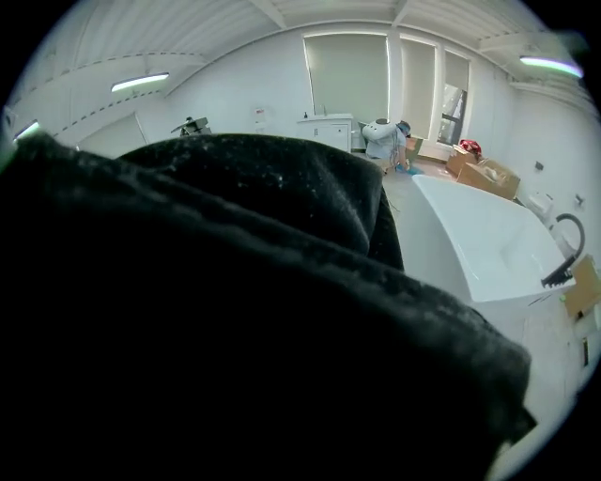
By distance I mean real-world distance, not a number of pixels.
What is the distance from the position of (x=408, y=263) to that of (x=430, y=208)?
31.5 centimetres

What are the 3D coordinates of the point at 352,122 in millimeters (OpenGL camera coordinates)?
(1042, 2305, -2294)

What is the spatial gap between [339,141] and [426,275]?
8.930ft

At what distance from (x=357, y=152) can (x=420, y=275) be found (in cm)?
298.6

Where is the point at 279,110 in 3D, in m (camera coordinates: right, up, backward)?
(-0.462, 2.729, -2.425)

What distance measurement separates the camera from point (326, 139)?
2.366 meters

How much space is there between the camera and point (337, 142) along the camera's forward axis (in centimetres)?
234.8

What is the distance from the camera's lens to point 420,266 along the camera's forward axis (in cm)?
52.6

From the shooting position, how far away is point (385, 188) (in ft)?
5.380

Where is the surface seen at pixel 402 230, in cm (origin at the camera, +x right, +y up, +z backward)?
(63.6, 4.0, -77.4)

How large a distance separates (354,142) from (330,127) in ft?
2.281

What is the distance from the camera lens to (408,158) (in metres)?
2.155

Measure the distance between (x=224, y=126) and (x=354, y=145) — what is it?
10.356 ft

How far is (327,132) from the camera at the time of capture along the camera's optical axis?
226.6cm

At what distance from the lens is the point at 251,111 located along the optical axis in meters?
2.472

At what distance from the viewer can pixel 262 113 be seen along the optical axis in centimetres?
242.9

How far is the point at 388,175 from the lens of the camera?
190.1 cm
